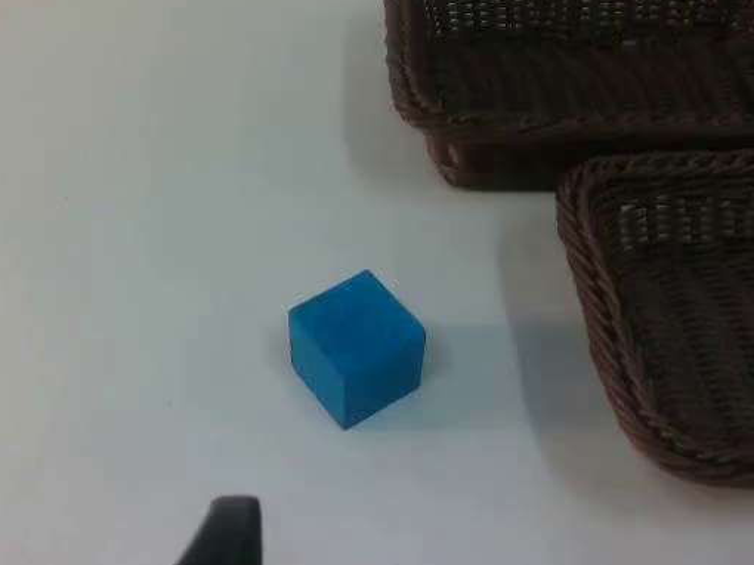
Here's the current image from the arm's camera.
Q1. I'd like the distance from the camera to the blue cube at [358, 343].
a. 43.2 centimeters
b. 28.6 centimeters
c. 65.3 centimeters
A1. a. 43.2 centimeters

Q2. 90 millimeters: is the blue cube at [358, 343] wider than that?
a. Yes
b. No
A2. b. No

